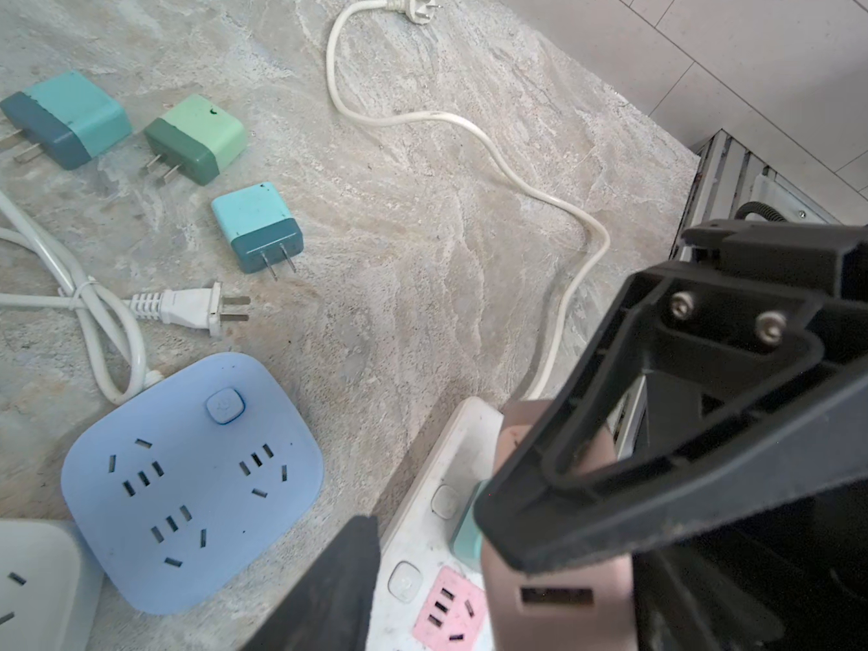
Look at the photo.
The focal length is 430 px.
**Question:** Is the teal plug near (63, 112) to be moved right or left in the image to line up with the gripper, which stays still?
**Answer:** right

**Question:** Right or left — which way should the gripper go to back away from the blue cube socket near (262, 231)?
**Answer:** right

**Question:** Moving the blue cube socket near (262, 231) toward the teal plug near (63, 112): up or down, as seen in the picture?
**Answer:** up

